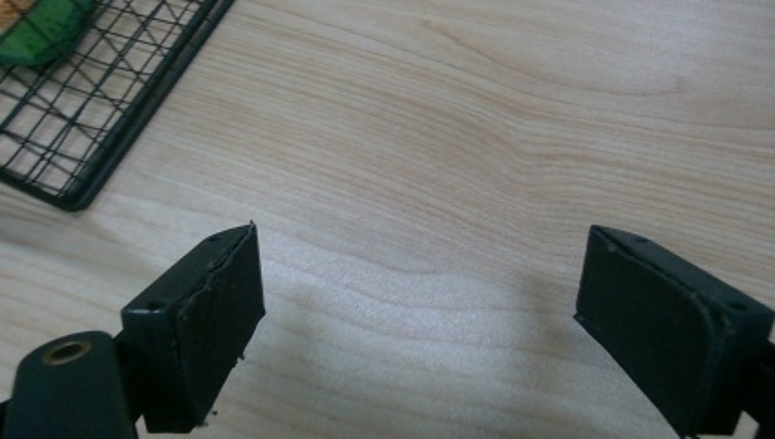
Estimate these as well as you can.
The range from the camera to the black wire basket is 14 cm.
